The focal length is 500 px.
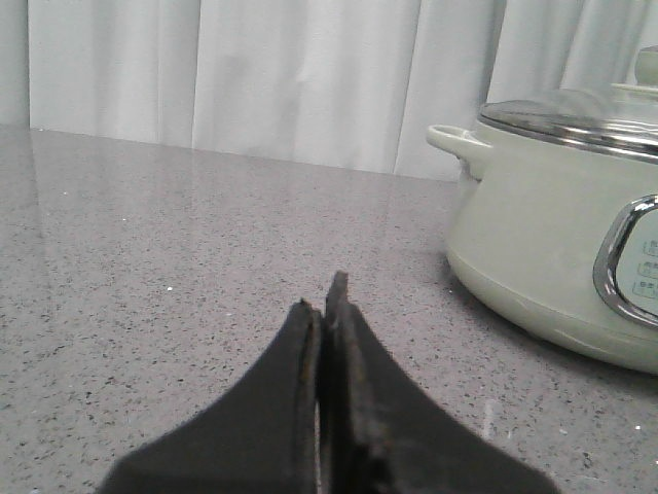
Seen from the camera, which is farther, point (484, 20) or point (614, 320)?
point (484, 20)

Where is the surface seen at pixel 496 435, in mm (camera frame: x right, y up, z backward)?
(81, -103, -248)

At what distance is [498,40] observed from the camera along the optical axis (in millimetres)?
715

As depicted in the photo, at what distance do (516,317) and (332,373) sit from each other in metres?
0.253

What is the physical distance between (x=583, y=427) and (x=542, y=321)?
0.220 feet

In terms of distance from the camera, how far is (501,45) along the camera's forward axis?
0.700 meters

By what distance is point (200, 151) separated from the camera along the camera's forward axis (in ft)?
2.533

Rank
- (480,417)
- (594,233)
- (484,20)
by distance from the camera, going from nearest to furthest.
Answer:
(480,417)
(594,233)
(484,20)

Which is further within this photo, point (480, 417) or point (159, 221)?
point (159, 221)

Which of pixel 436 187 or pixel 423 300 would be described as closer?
pixel 423 300

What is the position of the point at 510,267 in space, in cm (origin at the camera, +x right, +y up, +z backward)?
(11.4, -2.7, -32.0)

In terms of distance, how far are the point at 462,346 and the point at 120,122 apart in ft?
2.126

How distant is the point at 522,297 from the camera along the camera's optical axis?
1.036 ft

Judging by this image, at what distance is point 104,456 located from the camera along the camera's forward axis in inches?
8.21

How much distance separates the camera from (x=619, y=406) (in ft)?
0.923

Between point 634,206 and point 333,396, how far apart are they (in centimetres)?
23.8

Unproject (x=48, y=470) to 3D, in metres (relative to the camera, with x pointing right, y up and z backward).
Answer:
(-0.110, -0.097, -0.199)

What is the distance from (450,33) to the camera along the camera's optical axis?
70.7 centimetres

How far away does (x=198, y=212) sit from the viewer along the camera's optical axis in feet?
1.678

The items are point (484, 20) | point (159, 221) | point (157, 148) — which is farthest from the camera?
point (157, 148)

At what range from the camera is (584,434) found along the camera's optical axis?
0.256 m

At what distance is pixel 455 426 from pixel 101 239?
15.99 inches

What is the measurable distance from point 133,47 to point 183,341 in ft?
1.900
